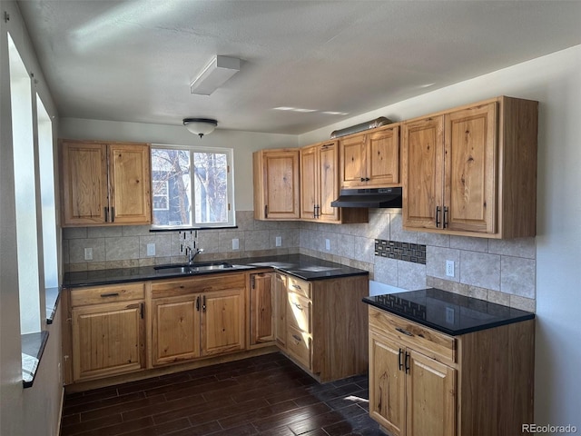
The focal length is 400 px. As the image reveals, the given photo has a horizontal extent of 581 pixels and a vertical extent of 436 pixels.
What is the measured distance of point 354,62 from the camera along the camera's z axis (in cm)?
233

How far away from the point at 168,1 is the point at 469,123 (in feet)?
5.77

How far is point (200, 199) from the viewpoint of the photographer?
173 inches

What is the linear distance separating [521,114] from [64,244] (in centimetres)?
381

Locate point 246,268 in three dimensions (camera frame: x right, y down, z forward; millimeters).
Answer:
(-441, 505, 3959)

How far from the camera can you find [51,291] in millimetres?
2879

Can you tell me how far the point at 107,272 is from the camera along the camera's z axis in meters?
3.78

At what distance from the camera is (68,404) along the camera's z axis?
317 centimetres

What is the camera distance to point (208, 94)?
273cm

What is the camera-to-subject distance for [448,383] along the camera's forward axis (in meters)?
2.14

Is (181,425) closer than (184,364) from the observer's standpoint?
Yes

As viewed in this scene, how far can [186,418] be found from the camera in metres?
2.95

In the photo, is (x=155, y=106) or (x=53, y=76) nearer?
(x=53, y=76)

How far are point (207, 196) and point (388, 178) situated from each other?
7.24ft

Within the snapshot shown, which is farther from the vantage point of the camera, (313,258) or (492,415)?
(313,258)

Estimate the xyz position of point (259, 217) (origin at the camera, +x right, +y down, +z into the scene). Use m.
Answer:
(-0.36, -0.01, 4.49)

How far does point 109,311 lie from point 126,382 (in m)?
0.70

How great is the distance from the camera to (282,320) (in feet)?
13.1

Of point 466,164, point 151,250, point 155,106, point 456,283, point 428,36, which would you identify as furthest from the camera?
point 151,250

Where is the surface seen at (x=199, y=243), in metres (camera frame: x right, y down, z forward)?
(-1.00, 0.28, 4.34)

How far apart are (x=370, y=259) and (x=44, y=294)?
8.55 feet

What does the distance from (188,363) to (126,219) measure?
150cm

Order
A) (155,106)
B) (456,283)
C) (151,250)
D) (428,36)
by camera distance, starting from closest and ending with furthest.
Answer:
(428,36), (456,283), (155,106), (151,250)
